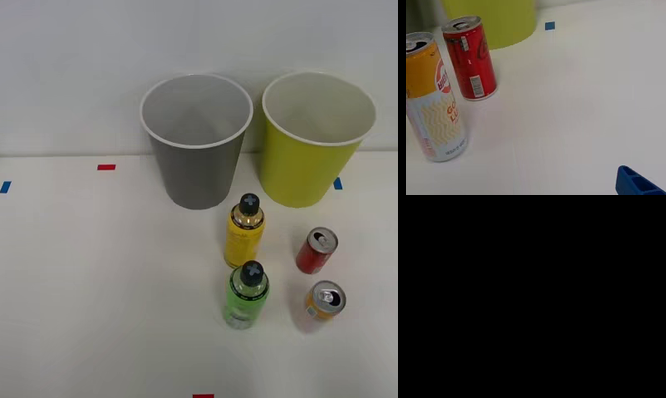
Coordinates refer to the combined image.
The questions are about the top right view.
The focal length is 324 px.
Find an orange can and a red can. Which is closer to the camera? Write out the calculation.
Orange can: pixel (427, 97), depth: about 31.0 cm
Red can: pixel (471, 57), depth: about 40.9 cm
Depths: 31.0 < 40.9
Answer: orange can
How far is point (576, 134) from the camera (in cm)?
34.8
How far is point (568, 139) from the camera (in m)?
0.345
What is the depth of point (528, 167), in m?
0.322
